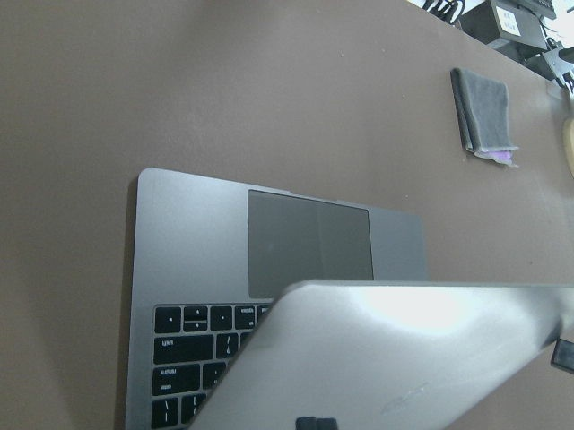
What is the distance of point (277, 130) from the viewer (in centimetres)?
37.2

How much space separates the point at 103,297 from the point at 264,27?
276 mm

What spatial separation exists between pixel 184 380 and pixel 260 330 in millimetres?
136

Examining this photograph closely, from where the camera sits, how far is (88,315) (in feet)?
0.836

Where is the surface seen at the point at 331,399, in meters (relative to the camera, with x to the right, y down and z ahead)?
(0.022, 0.093, 0.213)

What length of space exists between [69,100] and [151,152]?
0.197 feet

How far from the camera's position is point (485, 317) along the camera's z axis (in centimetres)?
25.3

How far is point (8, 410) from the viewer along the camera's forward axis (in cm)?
22.3

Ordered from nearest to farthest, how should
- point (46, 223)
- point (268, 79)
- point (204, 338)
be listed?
1. point (46, 223)
2. point (204, 338)
3. point (268, 79)

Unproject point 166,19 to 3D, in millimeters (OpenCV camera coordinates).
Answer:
(-95, -156, 327)

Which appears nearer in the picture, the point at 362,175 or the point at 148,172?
the point at 148,172

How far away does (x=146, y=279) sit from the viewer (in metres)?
0.272

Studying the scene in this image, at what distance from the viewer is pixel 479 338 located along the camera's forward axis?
0.275 metres

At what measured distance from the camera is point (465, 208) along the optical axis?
0.531 meters

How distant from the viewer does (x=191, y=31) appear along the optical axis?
33.9cm

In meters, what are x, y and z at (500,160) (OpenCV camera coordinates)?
(0.304, -0.081, 0.597)

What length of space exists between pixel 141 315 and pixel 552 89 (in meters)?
0.862

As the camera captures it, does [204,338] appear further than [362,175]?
No

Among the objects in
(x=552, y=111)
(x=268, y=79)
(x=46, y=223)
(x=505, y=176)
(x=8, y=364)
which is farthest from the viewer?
(x=552, y=111)

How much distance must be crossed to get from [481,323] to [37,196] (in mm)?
282

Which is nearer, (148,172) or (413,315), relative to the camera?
(413,315)

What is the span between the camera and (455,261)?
19.50 inches

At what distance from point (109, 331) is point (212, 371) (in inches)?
2.86
